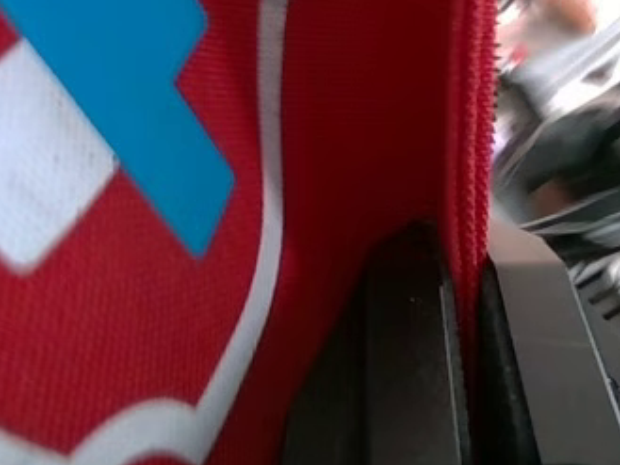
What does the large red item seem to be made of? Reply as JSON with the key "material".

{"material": "woven fabric"}

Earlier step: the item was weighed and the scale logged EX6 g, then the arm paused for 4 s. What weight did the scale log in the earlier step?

The scale logged EX6 g.

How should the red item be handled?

Grip it gently but firmly by its edge, since it looks soft and could bend or slip.

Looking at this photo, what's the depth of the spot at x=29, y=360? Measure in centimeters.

7.6 centimeters

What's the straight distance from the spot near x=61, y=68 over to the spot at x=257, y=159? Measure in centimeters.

2.9 centimeters

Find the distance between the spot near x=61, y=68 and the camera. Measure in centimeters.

8.0 centimeters

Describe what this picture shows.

A close-up of a red item with white and blue printed shapes and a stitched-looking edge, with dark gripper-like parts below it and a blurry, cluttered background at the upper right.

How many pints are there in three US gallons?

There are 24 US pints in three US gallons.

